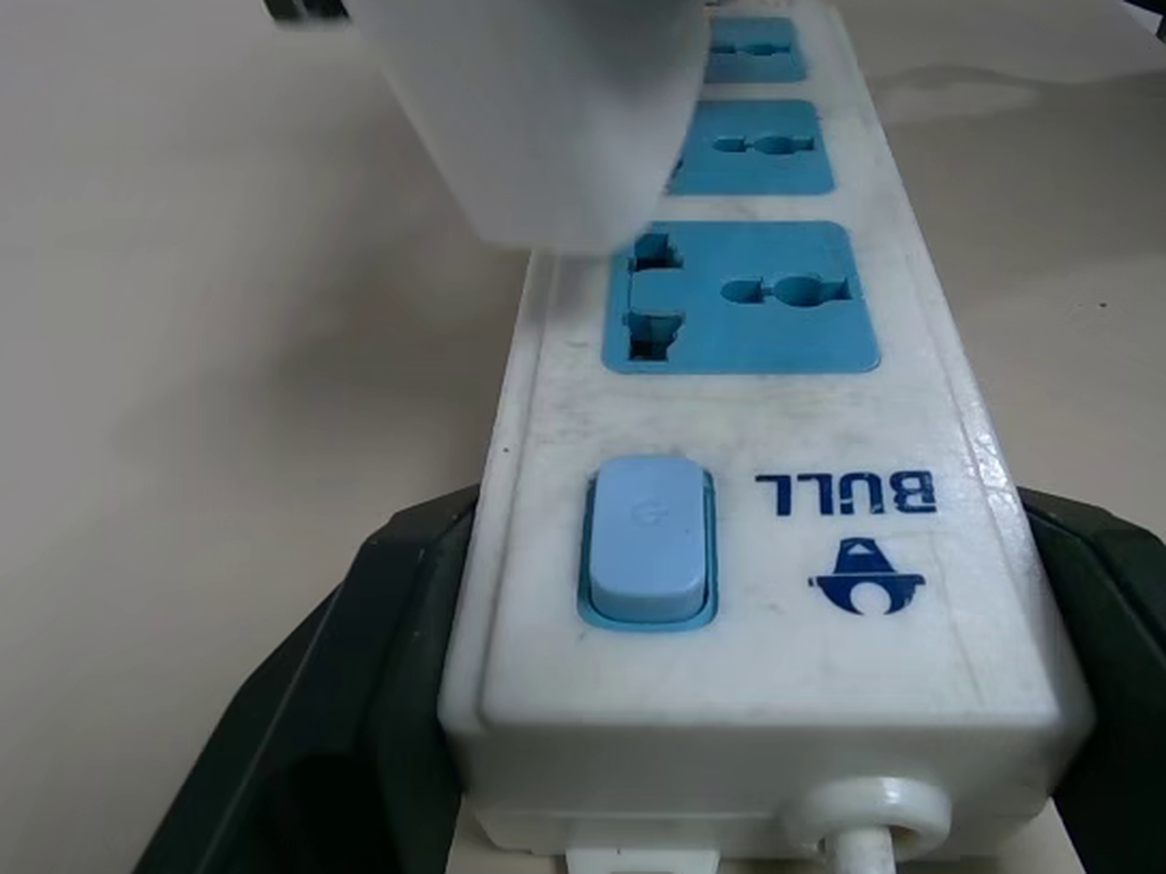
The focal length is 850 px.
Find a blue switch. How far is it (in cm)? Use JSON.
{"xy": [648, 543], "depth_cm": 7.9}
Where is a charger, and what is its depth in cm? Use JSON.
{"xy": [528, 110], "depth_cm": 7.0}
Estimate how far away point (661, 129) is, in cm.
8.2
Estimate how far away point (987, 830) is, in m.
0.08
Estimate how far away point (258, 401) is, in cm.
14.8
